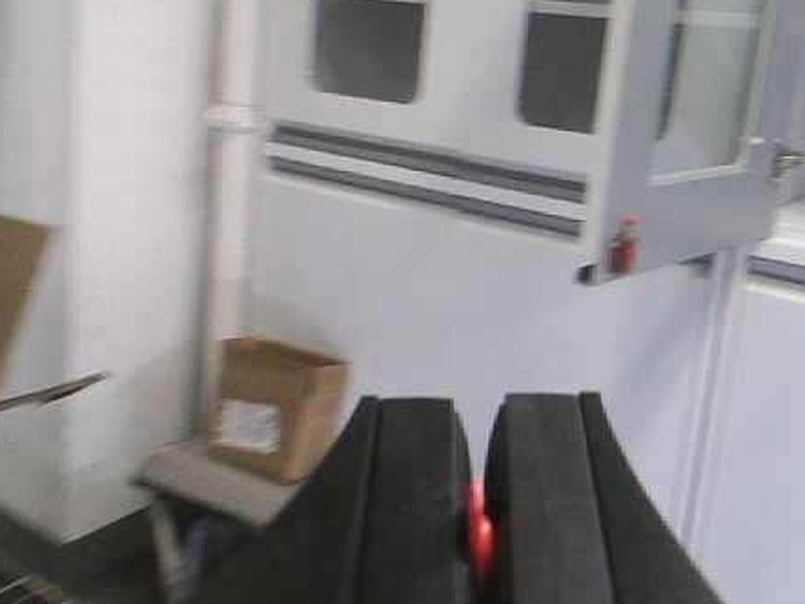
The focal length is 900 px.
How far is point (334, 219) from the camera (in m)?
1.56
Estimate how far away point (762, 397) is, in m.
1.20
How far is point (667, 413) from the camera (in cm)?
127.0
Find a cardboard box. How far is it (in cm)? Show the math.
Pixel: (274, 422)
Opposite edges: (264, 476), (288, 345)
Size in pixels = sqrt((288 - 264)^2 + (476 - 345)^2) = 133 px
Actual size ≈ 23.2 cm
Distance = focal length * actual size / size in pixels = 900 * 23.2 / 133 = 157.0 cm
